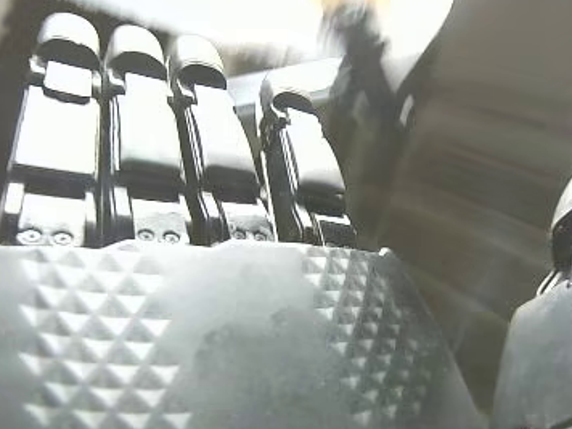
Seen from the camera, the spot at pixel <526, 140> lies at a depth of 201cm.
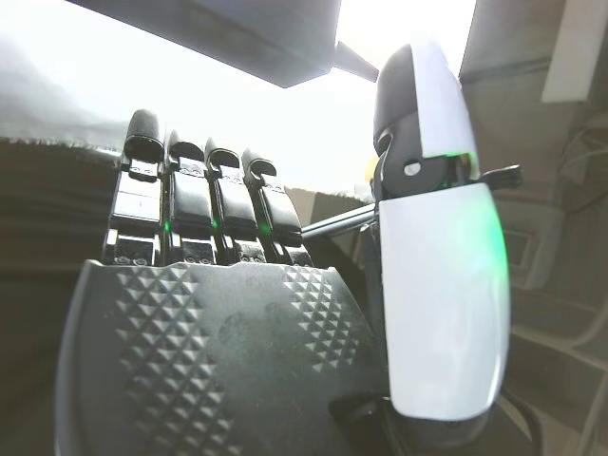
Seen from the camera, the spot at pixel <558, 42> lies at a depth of 158cm.
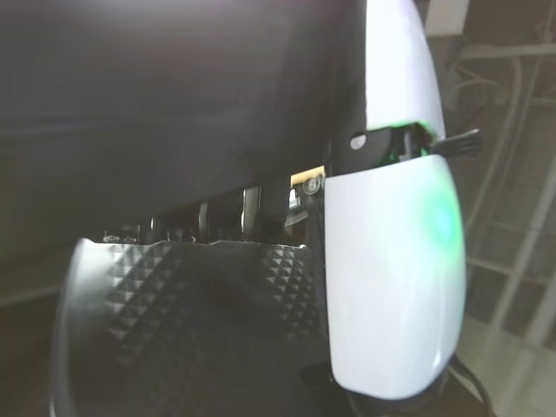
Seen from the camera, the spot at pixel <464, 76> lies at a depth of 175cm.
